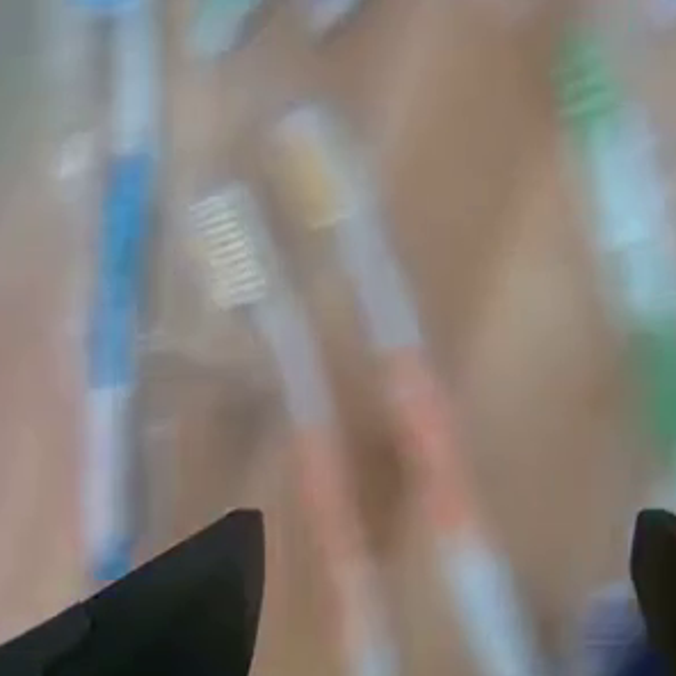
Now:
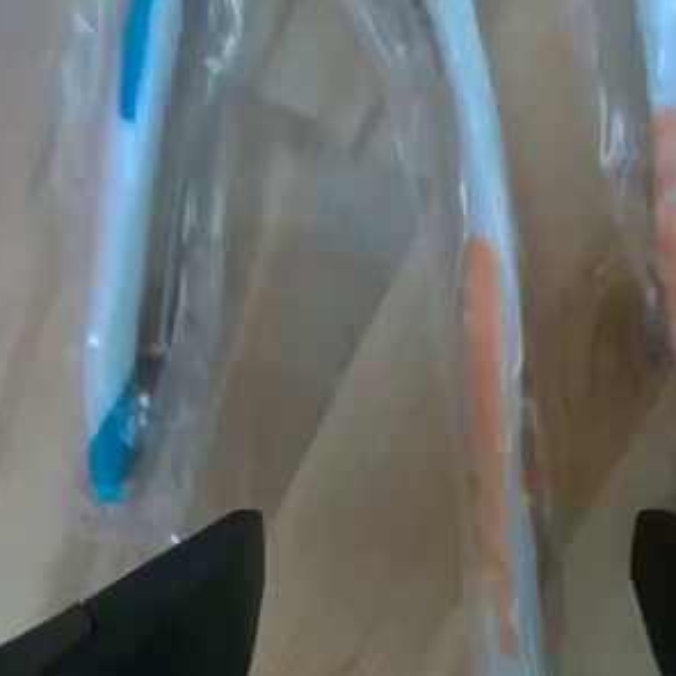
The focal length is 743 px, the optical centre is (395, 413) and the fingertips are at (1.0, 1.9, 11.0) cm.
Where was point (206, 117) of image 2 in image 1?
[153, 372]
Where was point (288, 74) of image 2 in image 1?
[198, 346]
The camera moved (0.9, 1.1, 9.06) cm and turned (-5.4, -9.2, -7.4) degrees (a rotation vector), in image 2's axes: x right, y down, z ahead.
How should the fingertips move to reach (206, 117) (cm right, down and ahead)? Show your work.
Match in image 1: (153, 372)
Lens distortion: small
Corrected for the turn = (153, 372) rotated by (5.4, 9.2, 7.4) degrees = (289, 281)
Shift in y = 281 - 117 = 164 px
Pixels from centre = 281 - 413 = -132 px
Depth = (focal length × move down - pixels from centre × move ahead) / shift = (743 × 1.1 - (-132) × 9.06) / 164 = (817.3 - (-1195.92)) / 164 = 2013.22 / 164 = 12.3 cm
Right of the camera = (x - centre x) × depth / focal length = (206 - 395) × 12.3 / 743 = -3.1 cm
Down from the camera = (y - centre y) × depth / focal length = (117 - 413) × 12.3 / 743 = -4.9 cm
From the fingertips = (right, down, depth) - fingertips = (-3.1, -4.9, 12.3) - (1.0, 1.9, 11.0) = (-4.1, -6.8, 1.3) cm
Between the fingers? no
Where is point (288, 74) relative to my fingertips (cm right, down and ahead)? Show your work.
Match in image 1: (198, 346)
Lens distortion: small
Corrected for the turn = (198, 346) rotated by (5.4, 9.2, 7.4) degrees = (334, 261)
Shift in y = 261 - 74 = 187 px
Pixels from centre = 261 - 413 = -152 px
Depth = (focal length × move down - pixels from centre × move ahead) / shift = (743 × 1.1 - (-152) × 9.06) / 187 = (817.3 - (-1377.12)) / 187 = 2194.42 / 187 = 11.7 cm
Right of the camera = (x - centre x) × depth / focal length = (288 - 395) × 11.7 / 743 = -1.7 cm
Down from the camera = (y - centre y) × depth / focal length = (74 - 413) × 11.7 / 743 = -5.3 cm
From the fingertips = (right, down, depth) - fingertips = (-1.7, -5.3, 11.7) - (1.0, 1.9, 11.0) = (-2.7, -7.2, 0.7) cm
Between the fingers? no
